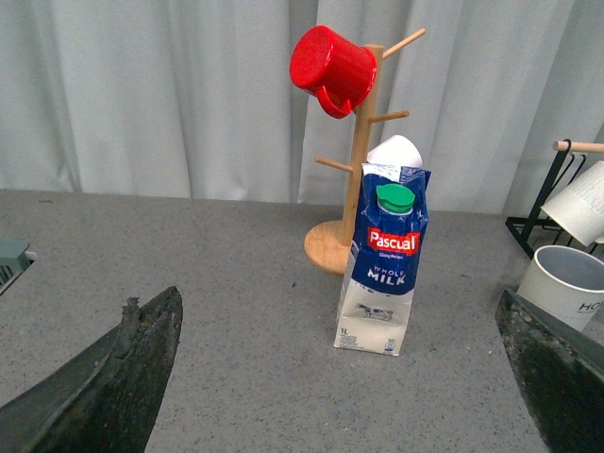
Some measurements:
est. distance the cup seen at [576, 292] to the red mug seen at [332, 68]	34 cm
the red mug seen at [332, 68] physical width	9 cm
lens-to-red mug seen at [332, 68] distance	38 cm
